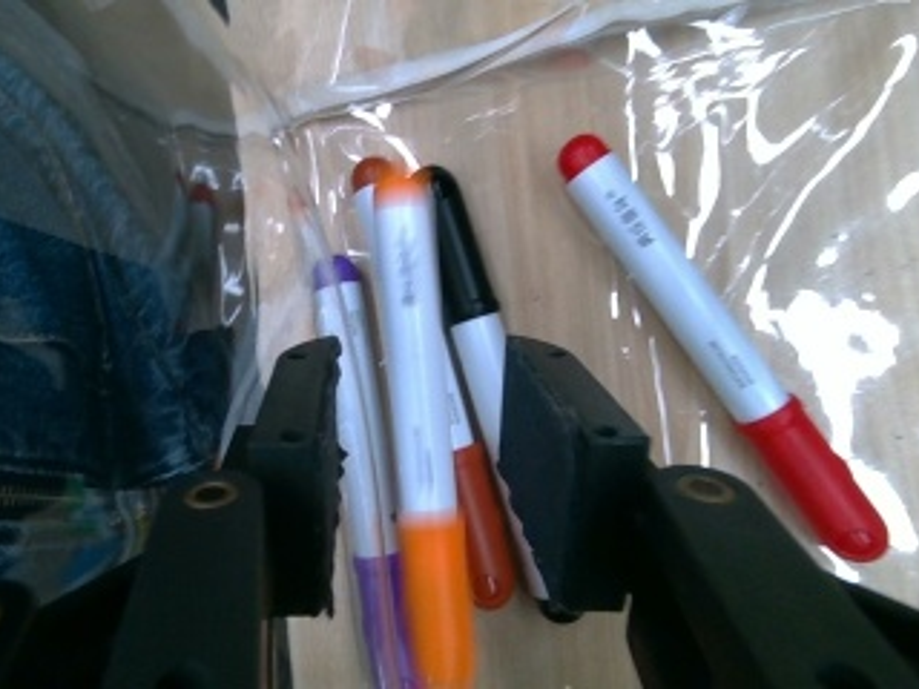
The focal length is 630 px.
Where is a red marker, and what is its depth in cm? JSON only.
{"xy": [713, 328], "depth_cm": 16.6}
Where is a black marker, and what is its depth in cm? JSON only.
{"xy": [466, 288], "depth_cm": 17.5}
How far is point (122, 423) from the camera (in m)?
0.222
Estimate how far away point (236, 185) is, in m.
0.206
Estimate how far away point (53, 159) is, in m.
0.247
